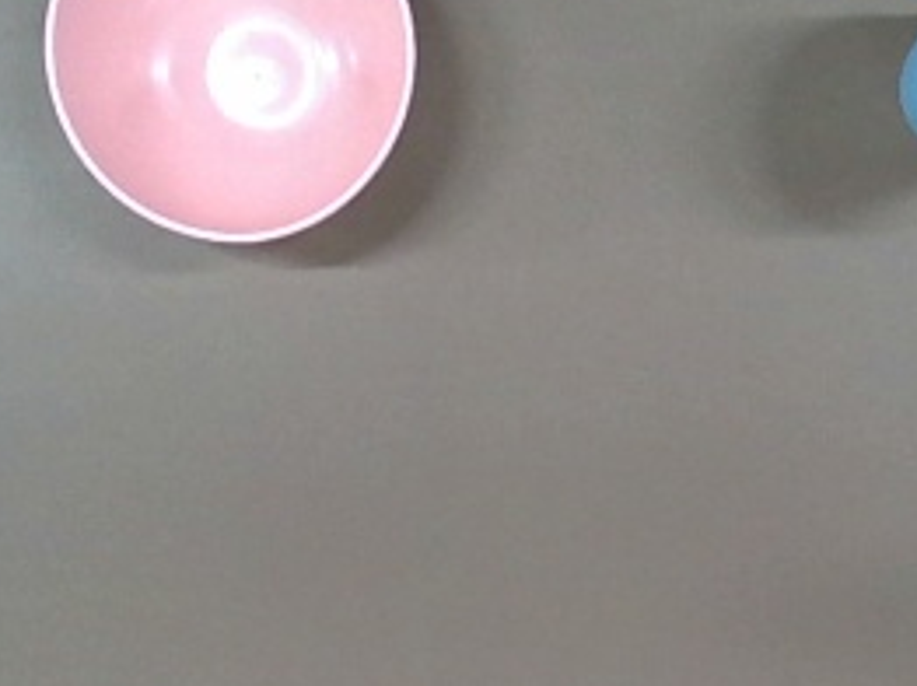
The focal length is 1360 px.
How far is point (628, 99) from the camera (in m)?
0.541
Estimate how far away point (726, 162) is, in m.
0.544
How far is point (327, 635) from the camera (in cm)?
57.5
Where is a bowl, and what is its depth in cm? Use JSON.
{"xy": [229, 19], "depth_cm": 53.1}
